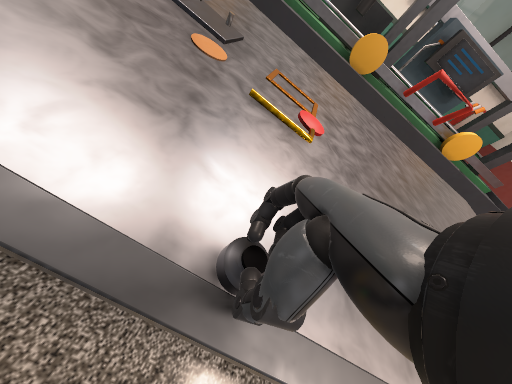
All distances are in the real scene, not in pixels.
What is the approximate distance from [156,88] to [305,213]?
0.930 feet

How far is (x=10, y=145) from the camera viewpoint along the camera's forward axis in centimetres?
14.7

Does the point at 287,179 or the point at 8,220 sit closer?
the point at 8,220

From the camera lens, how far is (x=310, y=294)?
8.4 centimetres

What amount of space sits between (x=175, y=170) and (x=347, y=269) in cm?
20.0

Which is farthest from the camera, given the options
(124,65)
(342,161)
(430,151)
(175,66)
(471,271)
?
(430,151)

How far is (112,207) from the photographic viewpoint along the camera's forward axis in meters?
0.16

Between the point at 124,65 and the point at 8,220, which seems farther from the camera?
the point at 124,65

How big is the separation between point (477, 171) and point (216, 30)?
8.949ft

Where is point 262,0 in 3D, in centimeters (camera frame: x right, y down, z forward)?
(4.9, -143.6, 140.7)

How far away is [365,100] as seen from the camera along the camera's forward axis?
1620 mm

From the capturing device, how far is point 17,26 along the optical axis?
0.20m

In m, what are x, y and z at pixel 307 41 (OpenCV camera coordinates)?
(0.407, -1.189, 1.482)

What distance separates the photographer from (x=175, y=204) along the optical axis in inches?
7.58

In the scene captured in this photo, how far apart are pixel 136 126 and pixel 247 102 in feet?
0.78

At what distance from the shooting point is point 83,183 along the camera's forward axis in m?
0.16

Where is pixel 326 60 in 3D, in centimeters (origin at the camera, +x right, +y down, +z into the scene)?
(57.3, -106.8, 152.3)

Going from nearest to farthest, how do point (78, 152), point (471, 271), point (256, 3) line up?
point (471, 271) → point (78, 152) → point (256, 3)

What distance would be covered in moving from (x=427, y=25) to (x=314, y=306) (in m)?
2.20

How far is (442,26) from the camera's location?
1.80 m

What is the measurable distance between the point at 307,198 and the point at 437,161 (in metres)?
2.37

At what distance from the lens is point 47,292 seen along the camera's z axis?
64.0 centimetres

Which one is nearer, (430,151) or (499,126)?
(430,151)
